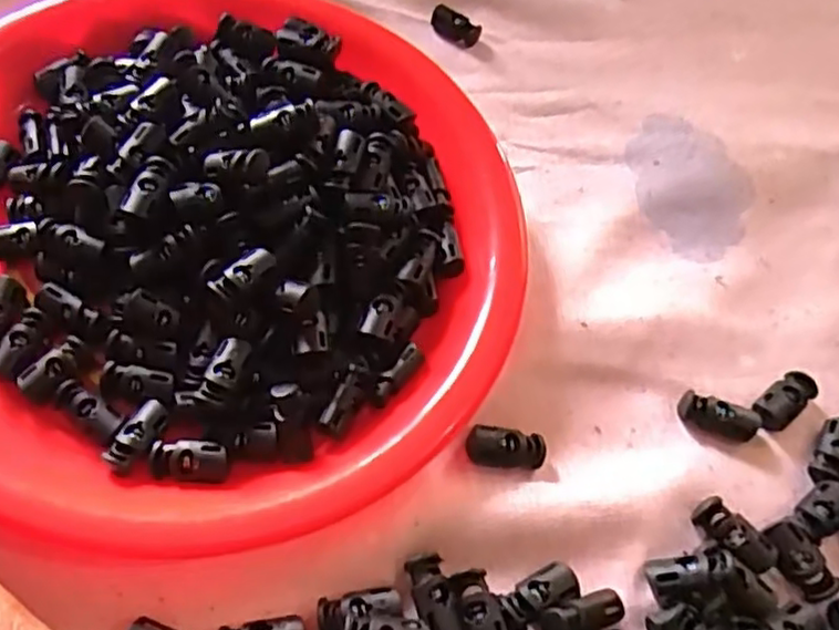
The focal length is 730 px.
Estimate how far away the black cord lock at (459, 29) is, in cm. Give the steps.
Edges: (431, 15), (479, 40)
Actual span ≈ 2.9 cm
Span in pixels = √((479 − 431)² + (40 − 15)²) = 54 px
Depth = focal length × actual span / span in pixels = 730 × 2.9 / 54 = 39.2 cm
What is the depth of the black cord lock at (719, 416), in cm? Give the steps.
Edges: (677, 403), (758, 432)
Actual span ≈ 3.3 cm
Span in pixels = √((758 − 677)² + (432 − 403)²) = 86 px
Depth = focal length × actual span / span in pixels = 730 × 3.3 / 86 = 28.0 cm
